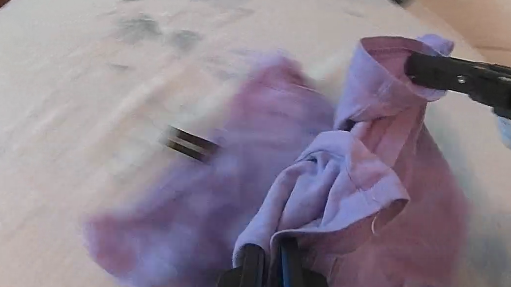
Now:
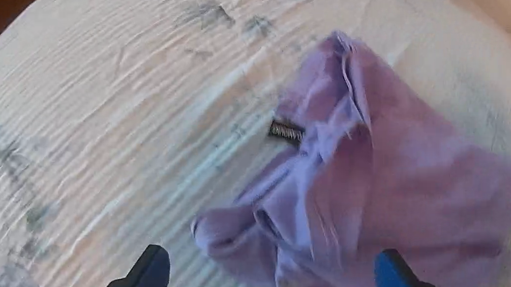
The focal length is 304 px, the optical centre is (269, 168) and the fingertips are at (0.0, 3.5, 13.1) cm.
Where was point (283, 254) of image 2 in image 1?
[164, 262]
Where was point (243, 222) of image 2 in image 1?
[129, 230]
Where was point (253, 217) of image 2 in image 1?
[138, 226]
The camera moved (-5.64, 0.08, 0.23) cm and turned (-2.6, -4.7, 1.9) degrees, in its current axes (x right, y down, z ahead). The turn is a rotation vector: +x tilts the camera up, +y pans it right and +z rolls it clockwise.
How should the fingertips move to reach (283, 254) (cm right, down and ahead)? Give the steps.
Same point in image 1: (164, 262)
Lens distortion: too large to triangulate
Depth by eye ≈ 18.6 cm
Right of the camera = (x - centre x) · depth / focal length = (283 - 269) · 18.6 / 304 = 0.9 cm
Down from the camera = (y - centre y) · depth / focal length = (254 - 168) · 18.6 / 304 = 5.3 cm
From the fingertips = (right, down, depth) - fingertips = (0.9, 5.3, 18.6) - (0.0, 3.5, 13.1) = (0.9, 1.8, 5.5) cm
If I closed now, would that point be between the fingertips? no
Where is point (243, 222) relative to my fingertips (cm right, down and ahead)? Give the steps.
Same point in image 1: (129, 230)
Lens distortion: too large to triangulate
Depth by eye ≈ 19.1 cm
Right of the camera = (x - centre x) · depth / focal length = (243 - 269) · 19.1 / 304 = -1.6 cm
Down from the camera = (y - centre y) · depth / focal length = (222 - 168) · 19.1 / 304 = 3.4 cm
From the fingertips = (right, down, depth) - fingertips = (-1.6, 3.4, 19.1) - (0.0, 3.5, 13.1) = (-1.6, -0.1, 6.0) cm
If I closed now, would that point be between the fingertips? no
